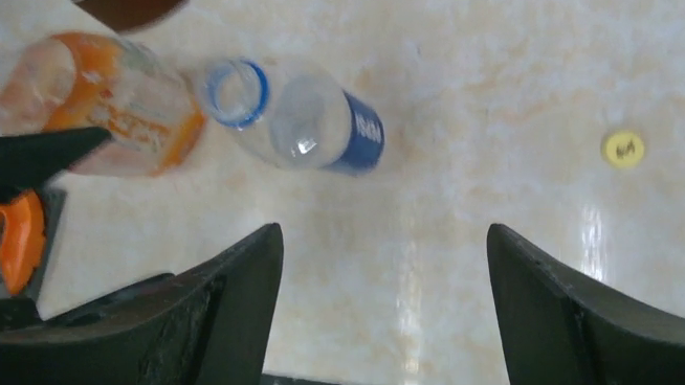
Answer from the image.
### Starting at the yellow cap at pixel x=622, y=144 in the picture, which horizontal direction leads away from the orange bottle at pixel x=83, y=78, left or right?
right

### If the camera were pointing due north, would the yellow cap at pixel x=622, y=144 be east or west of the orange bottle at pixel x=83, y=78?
east

